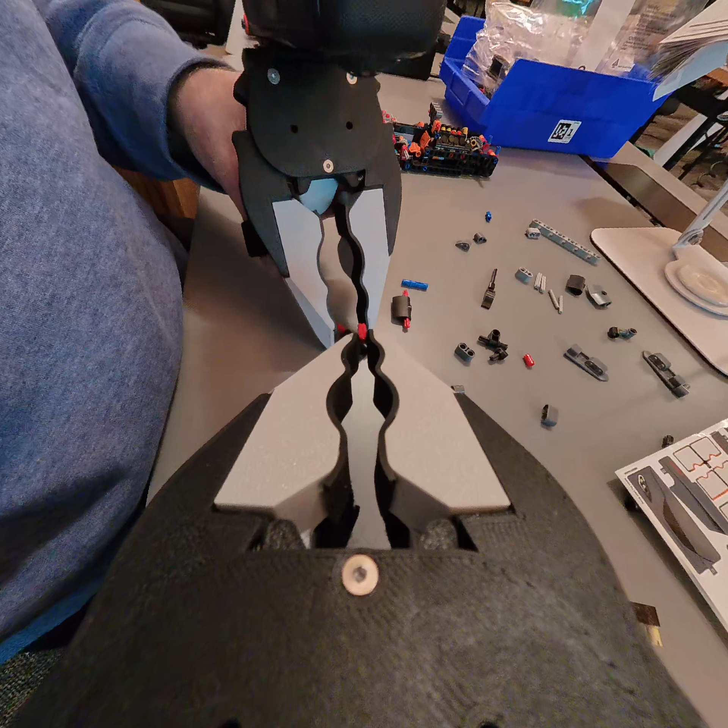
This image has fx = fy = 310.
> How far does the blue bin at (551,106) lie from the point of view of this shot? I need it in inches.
The blue bin at (551,106) sits about 17.6 in away.
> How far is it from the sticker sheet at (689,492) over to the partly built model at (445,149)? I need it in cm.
Somewhere around 42.1 cm.
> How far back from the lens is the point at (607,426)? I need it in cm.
Close to 22.9 cm.
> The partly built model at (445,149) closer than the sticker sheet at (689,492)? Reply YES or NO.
NO
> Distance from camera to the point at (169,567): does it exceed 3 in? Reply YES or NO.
NO
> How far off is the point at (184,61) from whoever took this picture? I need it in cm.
It's 18.1 cm away.
